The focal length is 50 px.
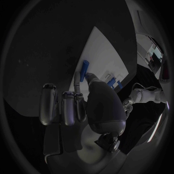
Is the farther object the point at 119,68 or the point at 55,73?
the point at 119,68

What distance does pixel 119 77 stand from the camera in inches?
9.85

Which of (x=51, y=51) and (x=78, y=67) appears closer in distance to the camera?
(x=51, y=51)

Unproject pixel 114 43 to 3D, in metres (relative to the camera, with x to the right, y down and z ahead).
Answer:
(0.075, -0.093, 0.102)

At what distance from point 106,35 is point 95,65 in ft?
0.23

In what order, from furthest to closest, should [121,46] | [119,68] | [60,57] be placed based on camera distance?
[119,68] → [121,46] → [60,57]

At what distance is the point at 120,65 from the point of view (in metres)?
0.18

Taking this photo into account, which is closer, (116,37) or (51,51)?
(51,51)

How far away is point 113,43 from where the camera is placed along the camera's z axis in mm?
101

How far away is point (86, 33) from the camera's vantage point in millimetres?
71

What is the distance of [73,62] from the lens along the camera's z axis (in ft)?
0.35

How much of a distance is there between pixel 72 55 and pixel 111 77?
16.0cm

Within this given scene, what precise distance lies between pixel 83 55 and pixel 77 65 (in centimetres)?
2.3

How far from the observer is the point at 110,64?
0.15 meters

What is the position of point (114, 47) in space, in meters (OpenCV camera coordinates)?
(0.080, -0.089, 0.112)

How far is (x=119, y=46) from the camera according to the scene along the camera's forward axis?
0.11m

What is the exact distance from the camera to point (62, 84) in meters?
0.14

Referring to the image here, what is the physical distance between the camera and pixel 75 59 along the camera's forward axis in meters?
0.10

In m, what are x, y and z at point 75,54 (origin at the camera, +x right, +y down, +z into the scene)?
(-0.024, -0.056, 0.093)

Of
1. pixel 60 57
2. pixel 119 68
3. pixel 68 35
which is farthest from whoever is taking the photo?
pixel 119 68

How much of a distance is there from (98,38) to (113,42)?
0.05 metres

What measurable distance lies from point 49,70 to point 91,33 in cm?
11.0

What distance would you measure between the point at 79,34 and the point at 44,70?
0.10 metres
